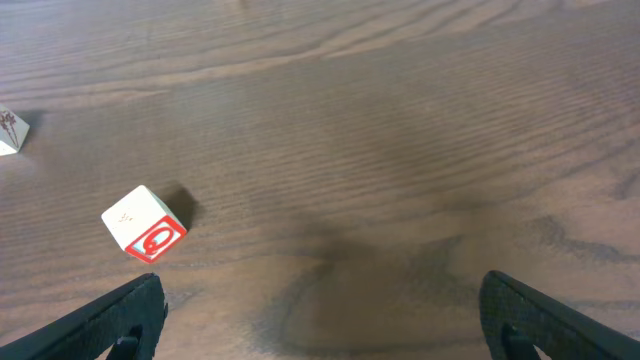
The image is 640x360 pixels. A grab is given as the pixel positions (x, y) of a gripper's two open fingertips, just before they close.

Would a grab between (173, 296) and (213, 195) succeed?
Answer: No

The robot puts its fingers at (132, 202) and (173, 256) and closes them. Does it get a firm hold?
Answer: Yes

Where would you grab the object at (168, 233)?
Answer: [[123, 191], [185, 270]]

